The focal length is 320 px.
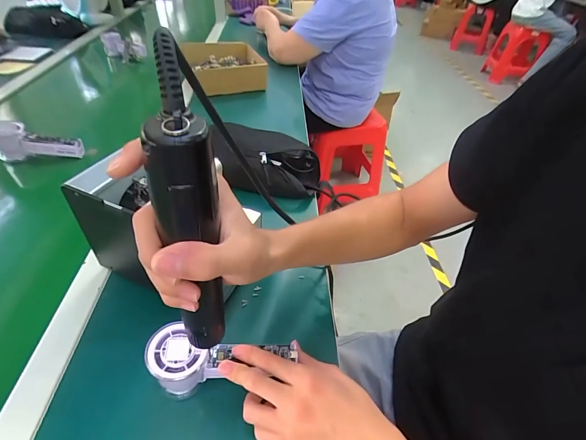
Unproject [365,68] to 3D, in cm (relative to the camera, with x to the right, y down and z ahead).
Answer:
(26.9, -56.1, 119.8)

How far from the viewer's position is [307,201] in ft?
1.895

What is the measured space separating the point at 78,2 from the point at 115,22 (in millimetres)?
186

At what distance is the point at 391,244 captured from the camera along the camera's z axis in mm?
398

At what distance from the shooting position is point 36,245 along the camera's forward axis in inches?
25.13

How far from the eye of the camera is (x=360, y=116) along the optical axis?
4.446ft

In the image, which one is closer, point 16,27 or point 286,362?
point 286,362

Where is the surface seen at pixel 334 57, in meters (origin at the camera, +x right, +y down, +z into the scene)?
(0.146, -0.576, 1.148)

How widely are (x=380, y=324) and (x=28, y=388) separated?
1.155m

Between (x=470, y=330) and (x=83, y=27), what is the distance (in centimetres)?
173.2

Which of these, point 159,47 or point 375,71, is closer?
point 159,47

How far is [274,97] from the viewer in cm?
100.8

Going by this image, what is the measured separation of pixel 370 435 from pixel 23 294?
0.706 meters

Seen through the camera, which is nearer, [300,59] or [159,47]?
[159,47]

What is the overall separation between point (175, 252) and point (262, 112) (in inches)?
36.26

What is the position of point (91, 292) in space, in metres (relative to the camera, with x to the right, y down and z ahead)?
(-0.266, 0.096, 0.428)

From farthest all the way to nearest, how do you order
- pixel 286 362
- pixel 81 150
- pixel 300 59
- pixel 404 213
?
pixel 300 59 → pixel 81 150 → pixel 404 213 → pixel 286 362

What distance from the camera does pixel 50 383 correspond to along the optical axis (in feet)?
1.316

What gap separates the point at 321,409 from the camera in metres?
0.282

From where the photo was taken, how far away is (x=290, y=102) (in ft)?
3.423

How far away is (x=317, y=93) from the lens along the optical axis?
4.284 feet

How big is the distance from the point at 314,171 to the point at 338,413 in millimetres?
433

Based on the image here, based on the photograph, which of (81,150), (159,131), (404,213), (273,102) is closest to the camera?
(159,131)
